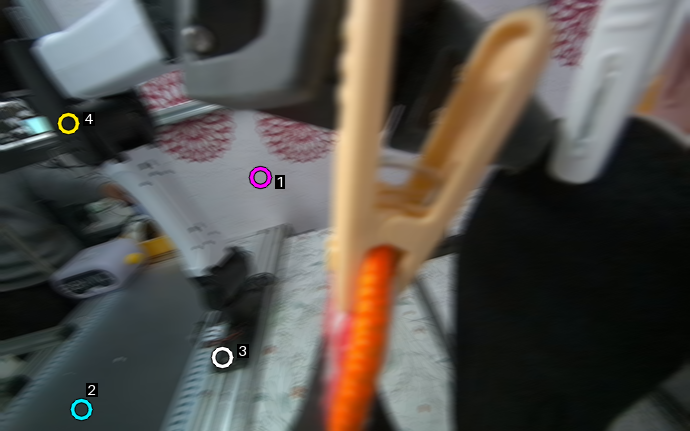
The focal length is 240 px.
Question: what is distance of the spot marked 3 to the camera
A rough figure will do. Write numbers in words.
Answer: forty-two centimetres

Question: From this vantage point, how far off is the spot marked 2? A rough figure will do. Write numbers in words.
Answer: forty-two centimetres

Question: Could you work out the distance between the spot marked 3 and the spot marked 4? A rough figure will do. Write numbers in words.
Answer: thirty-eight centimetres

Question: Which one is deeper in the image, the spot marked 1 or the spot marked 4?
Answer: the spot marked 1

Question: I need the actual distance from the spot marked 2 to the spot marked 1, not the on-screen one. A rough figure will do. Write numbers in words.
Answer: fifty-four centimetres

